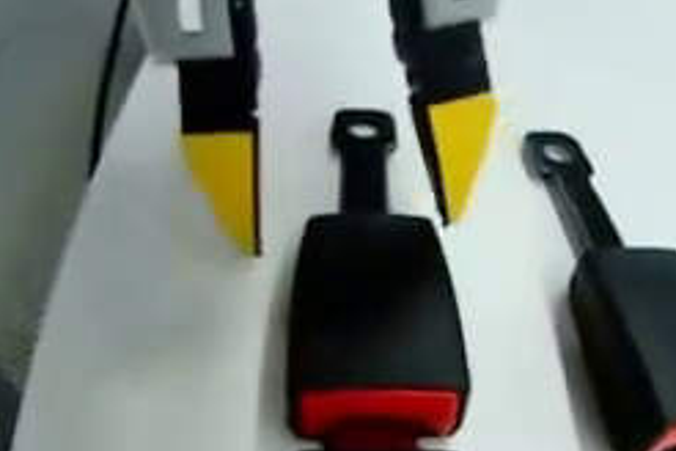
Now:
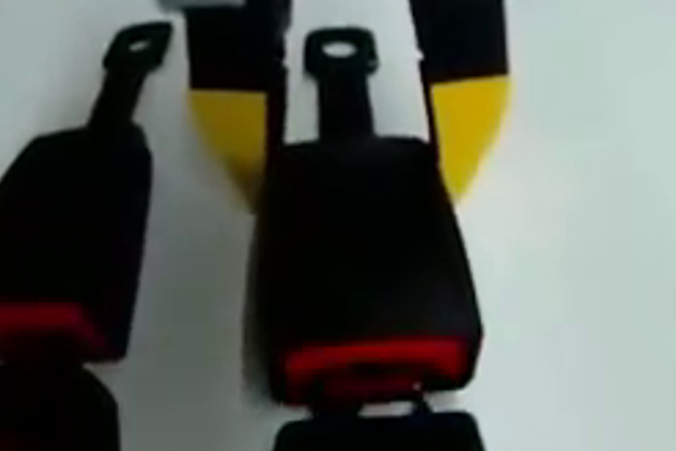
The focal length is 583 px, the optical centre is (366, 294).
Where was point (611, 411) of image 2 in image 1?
out of view
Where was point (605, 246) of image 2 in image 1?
out of view
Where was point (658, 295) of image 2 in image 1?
out of view
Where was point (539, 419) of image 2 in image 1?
out of view
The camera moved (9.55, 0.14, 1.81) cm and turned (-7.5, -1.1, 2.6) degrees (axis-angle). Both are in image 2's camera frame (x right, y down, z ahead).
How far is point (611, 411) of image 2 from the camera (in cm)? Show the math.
Same point in image 1: out of view, so can't triangulate
Depth ~ 15.1 cm
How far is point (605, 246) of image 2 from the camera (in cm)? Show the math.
Same point in image 1: out of view, so can't triangulate
Depth ~ 17.7 cm
